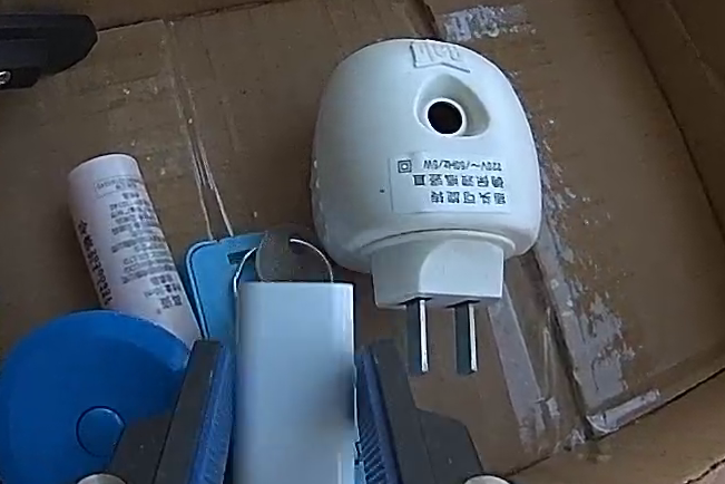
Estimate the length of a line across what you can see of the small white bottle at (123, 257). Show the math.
Actual span ≈ 2.0 cm
Edge pixels: (88, 271), (166, 242)
Span in pixels = sqrt((166 - 88)^2 + (271 - 242)^2) = 83 px
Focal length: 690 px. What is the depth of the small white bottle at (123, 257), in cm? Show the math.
Distance from the camera = focal length * actual span / span in pixels = 690 * 2.0 / 83 = 16.6 cm
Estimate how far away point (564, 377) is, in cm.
17.8
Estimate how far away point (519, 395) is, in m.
0.176
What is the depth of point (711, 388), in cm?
17.0
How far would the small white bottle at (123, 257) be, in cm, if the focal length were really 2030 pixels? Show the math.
Distance from the camera = focal length * actual span / span in pixels = 2030 * 2.0 / 83 = 48.9 cm
